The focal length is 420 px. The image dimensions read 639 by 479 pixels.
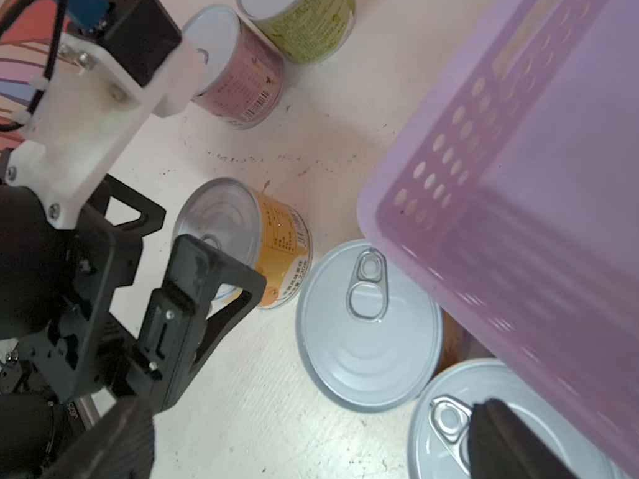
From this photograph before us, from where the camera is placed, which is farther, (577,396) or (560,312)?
(560,312)

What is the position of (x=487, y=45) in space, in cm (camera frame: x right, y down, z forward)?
(7.7, -8.4, 18.3)

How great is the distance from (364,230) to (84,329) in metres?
0.12

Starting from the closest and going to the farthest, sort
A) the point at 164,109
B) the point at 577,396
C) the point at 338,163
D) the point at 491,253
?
1. the point at 577,396
2. the point at 164,109
3. the point at 491,253
4. the point at 338,163

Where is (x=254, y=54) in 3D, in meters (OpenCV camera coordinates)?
(-0.052, -0.138, 0.317)

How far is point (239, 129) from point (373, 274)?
20.7 cm

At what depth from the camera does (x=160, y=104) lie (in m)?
0.19

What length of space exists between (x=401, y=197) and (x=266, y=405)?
17.1 centimetres

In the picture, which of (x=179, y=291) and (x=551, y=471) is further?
(x=179, y=291)

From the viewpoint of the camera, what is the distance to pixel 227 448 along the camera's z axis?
1.010ft

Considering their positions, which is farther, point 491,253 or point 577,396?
point 491,253

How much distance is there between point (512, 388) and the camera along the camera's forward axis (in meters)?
0.18

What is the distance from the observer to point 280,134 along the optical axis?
34.1 centimetres

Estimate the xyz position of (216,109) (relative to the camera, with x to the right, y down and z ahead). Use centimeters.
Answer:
(-8.5, -10.2, 33.5)

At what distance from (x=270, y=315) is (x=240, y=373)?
0.04 m

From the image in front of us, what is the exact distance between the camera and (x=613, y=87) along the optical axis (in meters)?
0.23

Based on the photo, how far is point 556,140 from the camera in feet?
0.78

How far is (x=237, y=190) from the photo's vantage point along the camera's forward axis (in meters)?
0.27

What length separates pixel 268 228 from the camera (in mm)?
263

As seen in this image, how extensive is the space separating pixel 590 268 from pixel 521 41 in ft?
0.39

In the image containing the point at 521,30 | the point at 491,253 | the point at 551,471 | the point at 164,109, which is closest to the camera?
the point at 551,471

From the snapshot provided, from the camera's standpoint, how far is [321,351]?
0.23 meters

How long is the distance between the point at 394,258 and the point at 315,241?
116 mm
